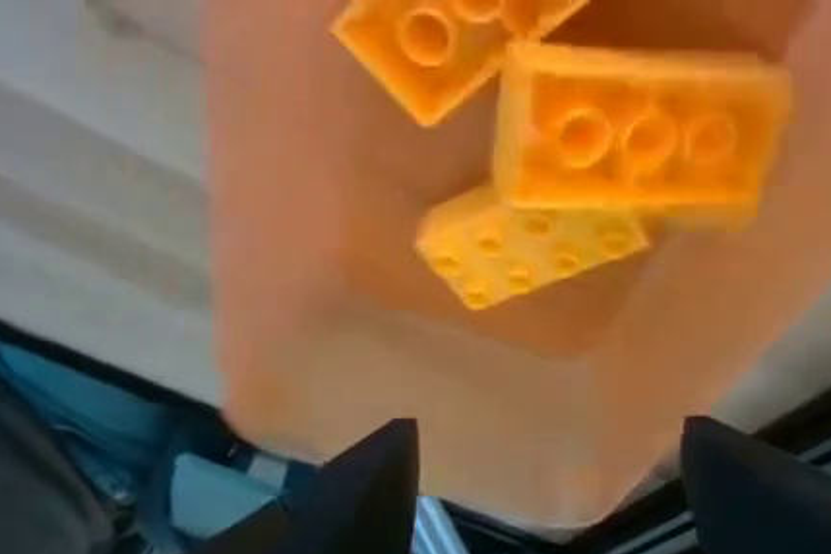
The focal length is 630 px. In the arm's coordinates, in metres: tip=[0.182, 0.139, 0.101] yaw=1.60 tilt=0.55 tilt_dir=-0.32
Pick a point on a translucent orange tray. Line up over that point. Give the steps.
Translucent orange tray: at (551, 384)
Where the gripper would land: (611, 189)
Offset right in the image ≈ -0.011 m
Offset up in the image ≈ -0.095 m
Image right, in the arm's axes = (cos(yaw), sin(yaw)) = (cos(1.60), sin(1.60)) = (-0.029, 1.000)
Image up, in the arm's axes = (-sin(yaw), cos(yaw)) = (-1.000, -0.029)
Move = offset right · image right + offset up · image up = -0.011 · (-0.029, 1.000) + (-0.095) · (-1.000, -0.029) = (0.095, -0.008) m
Goal = tip + move = (0.182, 0.139) + (0.095, -0.008) = (0.277, 0.131) m
Length of the move = √(0.095² + (-0.008)²) = 0.095 m
Lined up before moving (within 0.02 m)? 0.095 ≥ 0.02, so no
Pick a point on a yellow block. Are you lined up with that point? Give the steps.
Yellow block: at (636, 128)
Where the gripper would land: (611, 189)
Offset right in the image ≈ 0.004 m
Offset up in the image ≈ 0.014 m
Image right, in the arm's axes = (cos(yaw), sin(yaw)) = (cos(1.60), sin(1.60)) = (-0.029, 1.000)
Image up, in the arm's axes = (-sin(yaw), cos(yaw)) = (-1.000, -0.029)
Move = offset right · image right + offset up · image up = 0.004 · (-0.029, 1.000) + 0.014 · (-1.000, -0.029) = (-0.014, 0.004) m
Goal = tip + move = (0.182, 0.139) + (-0.014, 0.004) = (0.168, 0.143) m
Length of the move = √((-0.014)² + 0.004²) = 0.015 m
Lined up (within 0.02 m)? 0.015 < 0.02, so yes
